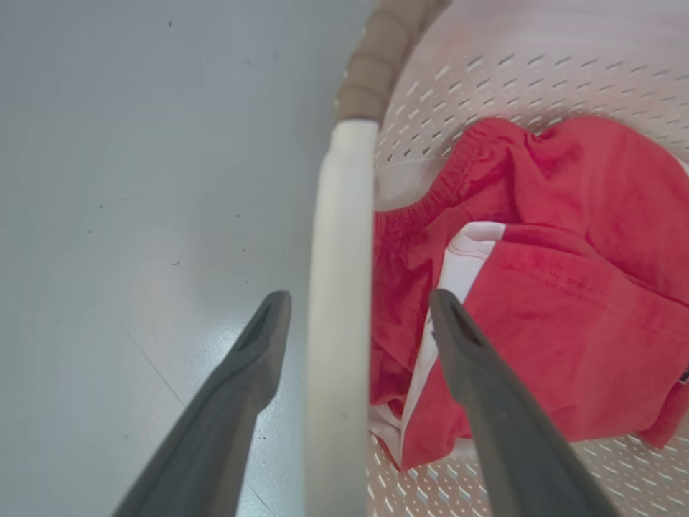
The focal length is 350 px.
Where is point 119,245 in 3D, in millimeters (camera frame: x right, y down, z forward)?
(-121, -7, 192)

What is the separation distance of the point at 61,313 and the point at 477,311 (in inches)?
8.16

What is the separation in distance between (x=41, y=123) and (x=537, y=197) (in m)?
0.25

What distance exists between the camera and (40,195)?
0.19 meters

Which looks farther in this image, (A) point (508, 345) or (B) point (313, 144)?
(B) point (313, 144)

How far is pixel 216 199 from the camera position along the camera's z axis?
19.9cm

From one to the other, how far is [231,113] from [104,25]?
82 mm

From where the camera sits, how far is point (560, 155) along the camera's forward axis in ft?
0.49

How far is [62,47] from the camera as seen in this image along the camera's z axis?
0.19m

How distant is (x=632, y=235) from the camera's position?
15.5 centimetres

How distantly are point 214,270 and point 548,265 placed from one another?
0.549 feet

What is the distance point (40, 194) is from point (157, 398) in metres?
0.12

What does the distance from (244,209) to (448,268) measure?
0.388 ft

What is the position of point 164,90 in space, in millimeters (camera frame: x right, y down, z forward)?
(-100, -93, 194)

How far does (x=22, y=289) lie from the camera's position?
182 mm

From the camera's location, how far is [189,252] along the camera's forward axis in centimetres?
19.6

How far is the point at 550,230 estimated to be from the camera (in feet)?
0.46

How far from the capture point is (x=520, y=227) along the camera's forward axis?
0.14 meters

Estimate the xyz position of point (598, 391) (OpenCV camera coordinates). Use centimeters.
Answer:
(11.8, 6.3, 15.4)
